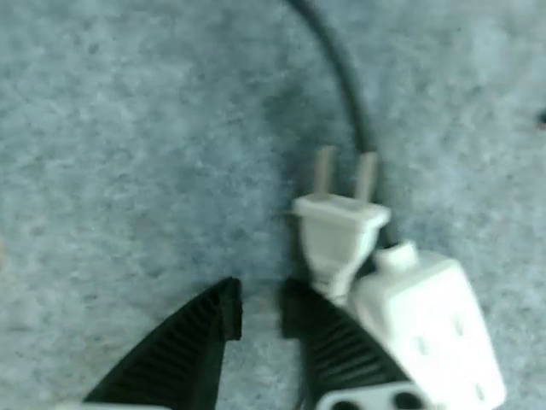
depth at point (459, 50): 4 in
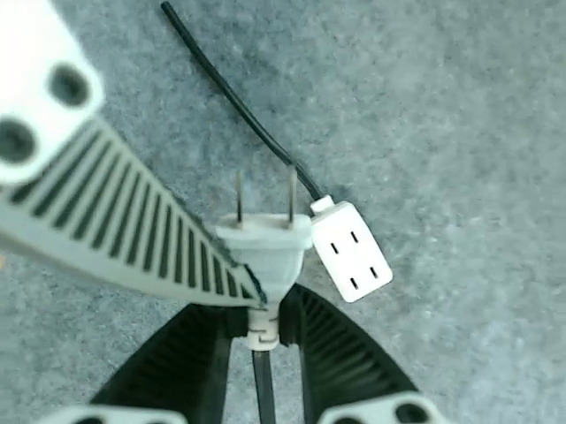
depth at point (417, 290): 9 in
